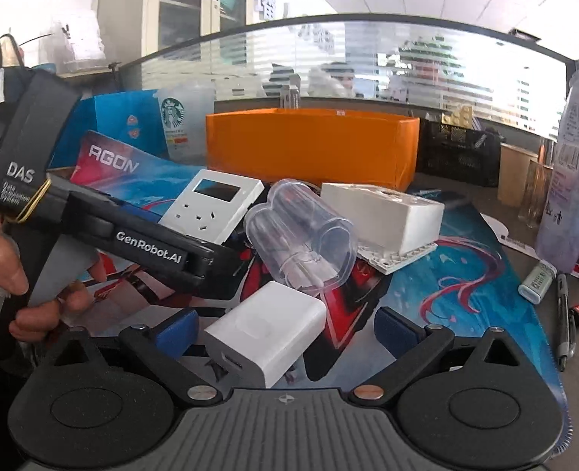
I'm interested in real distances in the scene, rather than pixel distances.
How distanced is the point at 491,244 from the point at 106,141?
68.9 cm

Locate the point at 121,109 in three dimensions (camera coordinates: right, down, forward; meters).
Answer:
(-0.404, -0.307, 0.548)

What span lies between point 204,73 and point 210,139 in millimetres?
493

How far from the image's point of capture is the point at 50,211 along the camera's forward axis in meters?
0.097

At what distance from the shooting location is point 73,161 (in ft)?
1.725

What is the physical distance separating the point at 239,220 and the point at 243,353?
0.455ft

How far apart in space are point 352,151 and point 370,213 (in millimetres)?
124

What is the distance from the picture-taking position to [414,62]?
1.634ft

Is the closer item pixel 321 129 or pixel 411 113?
pixel 321 129

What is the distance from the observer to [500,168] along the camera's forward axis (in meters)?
0.365

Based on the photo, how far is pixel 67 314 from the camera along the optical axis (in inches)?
6.05

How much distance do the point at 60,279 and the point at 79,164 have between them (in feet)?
1.811

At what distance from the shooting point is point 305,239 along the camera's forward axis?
0.178 m

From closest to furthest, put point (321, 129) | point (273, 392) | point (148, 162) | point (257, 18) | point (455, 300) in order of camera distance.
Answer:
point (273, 392) < point (455, 300) < point (321, 129) < point (148, 162) < point (257, 18)

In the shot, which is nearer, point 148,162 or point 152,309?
point 152,309

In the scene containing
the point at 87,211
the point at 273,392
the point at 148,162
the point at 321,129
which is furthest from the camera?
the point at 148,162

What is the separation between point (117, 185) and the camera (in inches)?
17.51

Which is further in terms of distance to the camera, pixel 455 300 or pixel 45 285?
pixel 455 300

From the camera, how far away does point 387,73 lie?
537 millimetres

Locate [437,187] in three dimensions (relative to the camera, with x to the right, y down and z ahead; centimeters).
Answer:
(24.3, -7.9, 41.6)

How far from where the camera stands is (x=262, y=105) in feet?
2.268

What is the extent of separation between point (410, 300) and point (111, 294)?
21.4cm

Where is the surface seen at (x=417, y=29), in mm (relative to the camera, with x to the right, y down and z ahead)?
(286, -456, 457)
